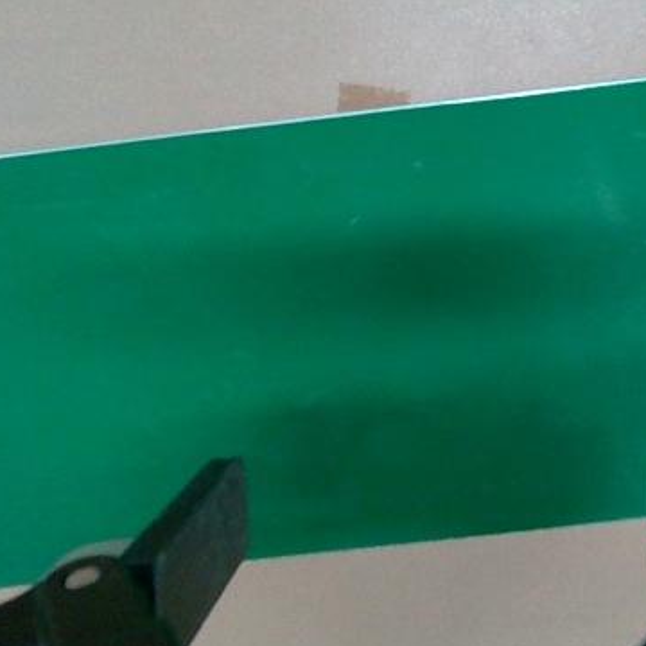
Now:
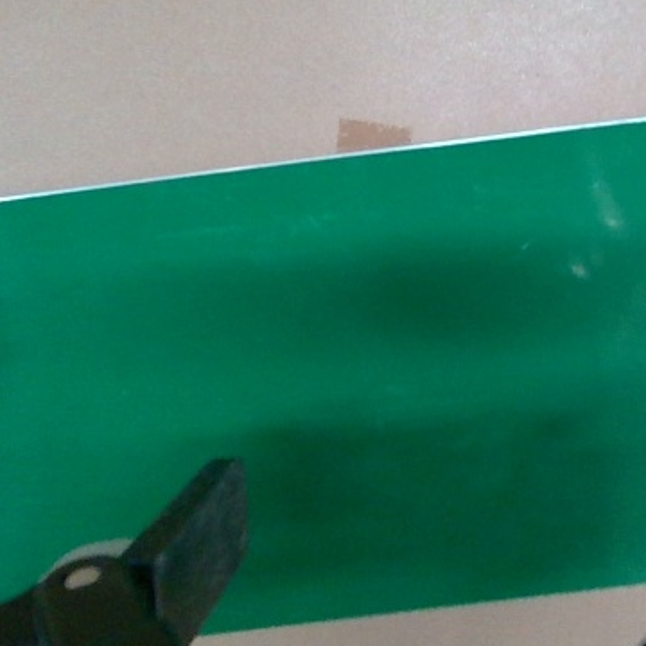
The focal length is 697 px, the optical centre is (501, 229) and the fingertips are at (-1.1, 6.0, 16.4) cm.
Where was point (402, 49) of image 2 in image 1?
[400, 15]
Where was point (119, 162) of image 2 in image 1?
[128, 123]
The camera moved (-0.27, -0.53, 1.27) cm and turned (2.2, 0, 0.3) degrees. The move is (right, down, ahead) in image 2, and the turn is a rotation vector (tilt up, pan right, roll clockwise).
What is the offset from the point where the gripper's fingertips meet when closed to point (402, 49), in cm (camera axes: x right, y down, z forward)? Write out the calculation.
In image 1: (400, 15)
Lens distortion: small
Corrected for the turn = (400, 15) rotated by (-2.2, 0, -0.3) degrees = (400, 44)
Parallax in y = 44 − 49 = -5 px, too small to triangulate
Depth by eye ≈ 27.3 cm
Right of the camera = (x − centre x) × depth / focal length = (402 − 501) × 27.3 / 697 = -3.9 cm
Down from the camera = (y − centre y) × depth / focal length = (49 − 229) × 27.3 / 697 = -7.1 cm
From the fingertips = (right, down, depth) − fingertips = (-3.9, -7.1, 27.3) − (-1.1, 6.0, 16.4) = (-2.8, -13.1, 10.9) cm
Would the fingertips close on that exact spot? no
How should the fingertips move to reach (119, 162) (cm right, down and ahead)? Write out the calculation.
In image 1: (128, 123)
Lens distortion: small
Corrected for the turn = (128, 123) rotated by (-2.2, 0, -0.3) degrees = (129, 152)
Parallax in x = 129 − 119 = 10 px
Pixels from centre = 129 − 501 = -372 px
Depth = (focal length × move right − pixels from centre × move ahead) / parallax = (697 × (-0.27) − (-372) × 1.27) / 10 = (-188.19 − (-472.44)) / 10 = 284.25 / 10 = 28.4 cm
Right of the camera ≈ -15.7 cm
Down from the camera ≈ -2.8 cm
From the fingertips = (right, down, depth) − fingertips = (-15.7, -2.8, 28.4) − (-1.1, 6.0, 16.4) = (-14.6, -8.8, 12.0) cm
Would the fingertips close on that exact spot? no
